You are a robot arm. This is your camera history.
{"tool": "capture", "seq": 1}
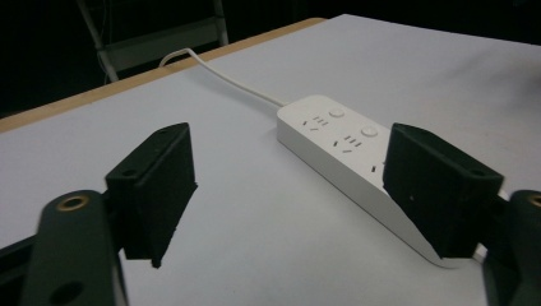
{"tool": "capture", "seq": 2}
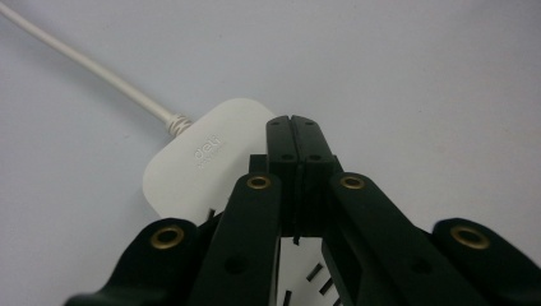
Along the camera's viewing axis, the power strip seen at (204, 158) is 122 mm out.
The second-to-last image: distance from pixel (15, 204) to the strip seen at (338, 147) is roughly 304 mm
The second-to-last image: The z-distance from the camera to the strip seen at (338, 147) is 247 mm.
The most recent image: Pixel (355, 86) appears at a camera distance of 177 mm.
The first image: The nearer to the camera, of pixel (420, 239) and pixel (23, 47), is pixel (420, 239).
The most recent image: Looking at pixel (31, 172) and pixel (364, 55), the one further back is pixel (364, 55).
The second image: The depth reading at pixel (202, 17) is 207 mm.
